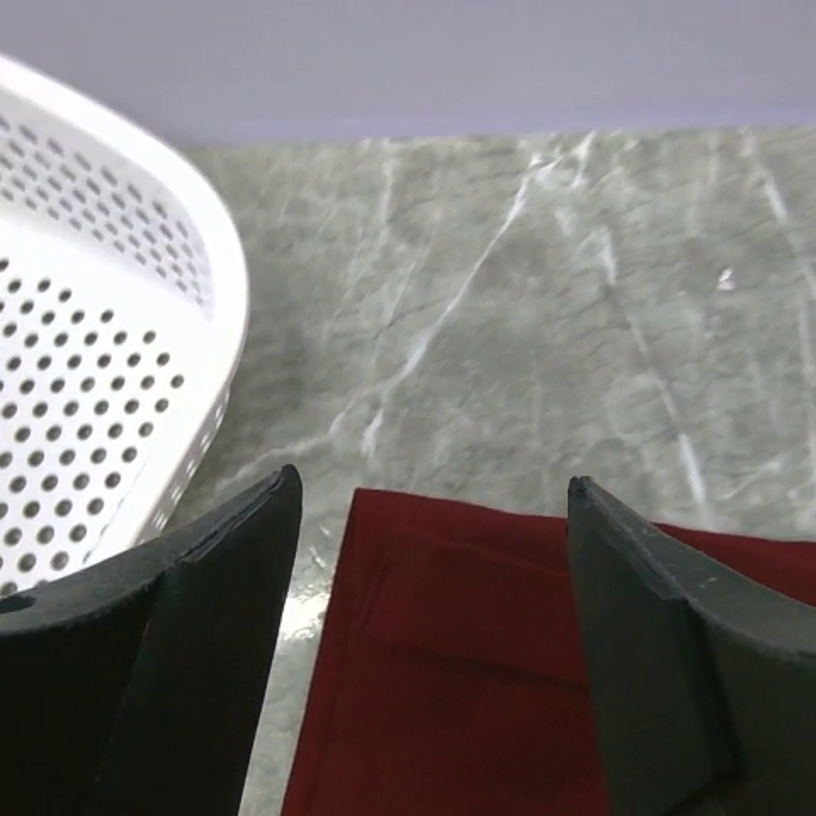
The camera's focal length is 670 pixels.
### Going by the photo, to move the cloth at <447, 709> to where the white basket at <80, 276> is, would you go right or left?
left

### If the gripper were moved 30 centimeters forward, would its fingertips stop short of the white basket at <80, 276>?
no

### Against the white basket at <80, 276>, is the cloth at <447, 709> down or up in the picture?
down

